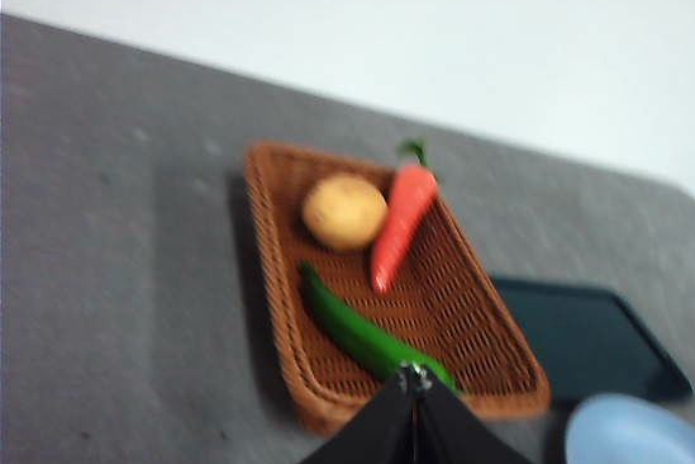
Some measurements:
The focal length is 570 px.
**Question:** how far the pepper at (361,326) from gripper fingers
(A) 2 in
(B) 4 in
(C) 6 in
(D) 11 in
**Answer:** (D) 11 in

**Question:** Quick one: is the yellowish potato at (343,211) leftward of the tool tip?
(A) No
(B) Yes
**Answer:** (B) Yes

**Question:** The distance from the gripper fingertips to the orange carrot at (403,221) is what?
(A) 23 in
(B) 34 in
(C) 50 in
(D) 15 in
**Answer:** (D) 15 in

